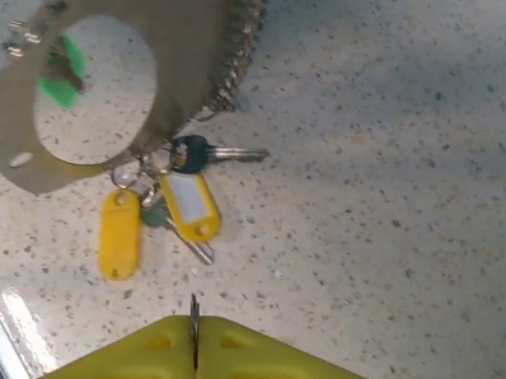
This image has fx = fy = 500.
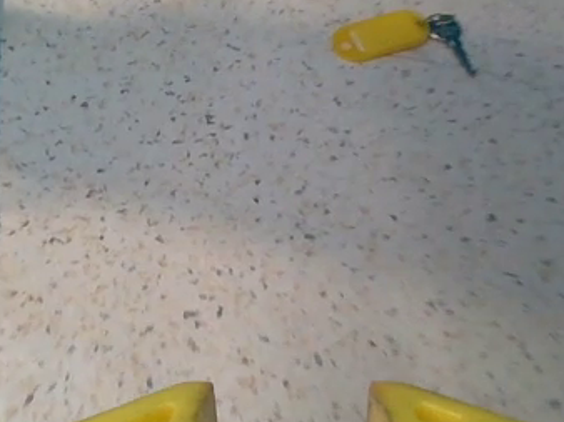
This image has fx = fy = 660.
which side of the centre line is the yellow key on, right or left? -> Right
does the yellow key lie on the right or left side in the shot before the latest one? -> Left
